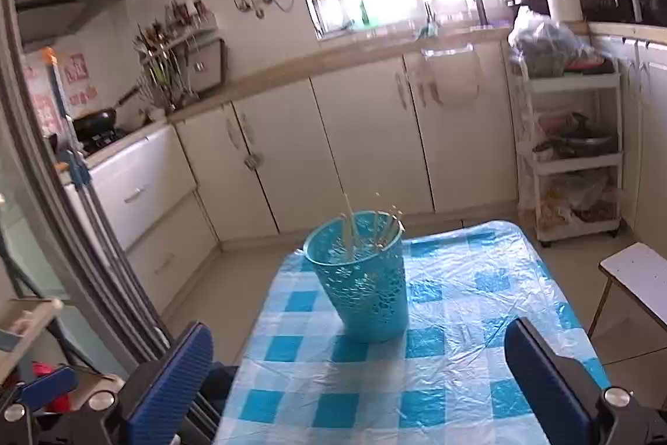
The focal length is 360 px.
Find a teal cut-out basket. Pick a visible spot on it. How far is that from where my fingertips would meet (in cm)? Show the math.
Where the fingertips would meet: pixel (362, 323), depth ≈ 12.9 cm
Teal cut-out basket: pixel (367, 292), depth ≈ 45.6 cm
Ahead = object depth − fingertip depth = 45.6 − 12.9 = 32.7 cm
Right of the fingertips ≈ 0.9 cm
Down from the fingertips ≈ 5.2 cm
Total distance = √(ahead² + right² + down²) = √(32.7² + 0.9² + 5.2²) = 33.1 cm
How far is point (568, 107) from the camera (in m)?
1.12
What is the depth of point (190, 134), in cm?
150.3
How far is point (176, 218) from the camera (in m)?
1.50
